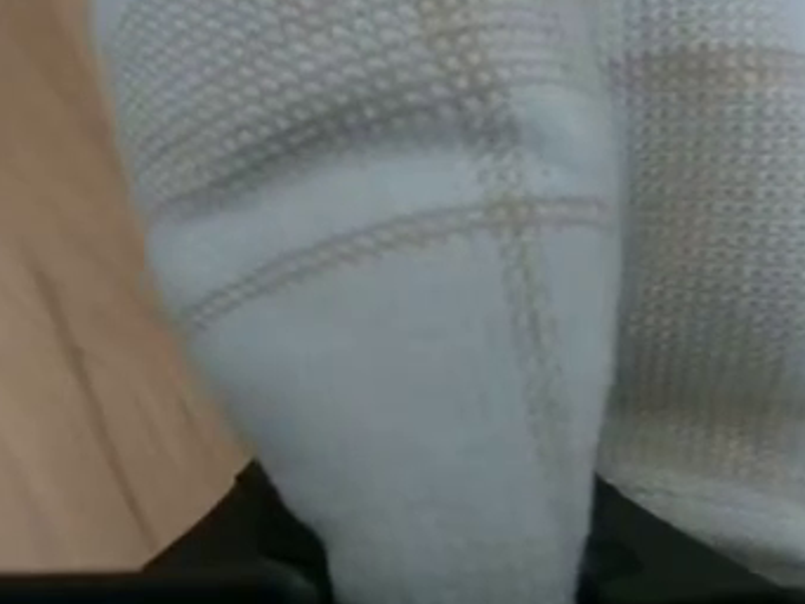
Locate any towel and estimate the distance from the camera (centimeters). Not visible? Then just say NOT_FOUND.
(452, 447), 6.6cm
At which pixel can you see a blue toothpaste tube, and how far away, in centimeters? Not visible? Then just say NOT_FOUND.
NOT_FOUND
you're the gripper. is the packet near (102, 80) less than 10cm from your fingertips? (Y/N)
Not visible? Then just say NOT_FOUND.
NOT_FOUND
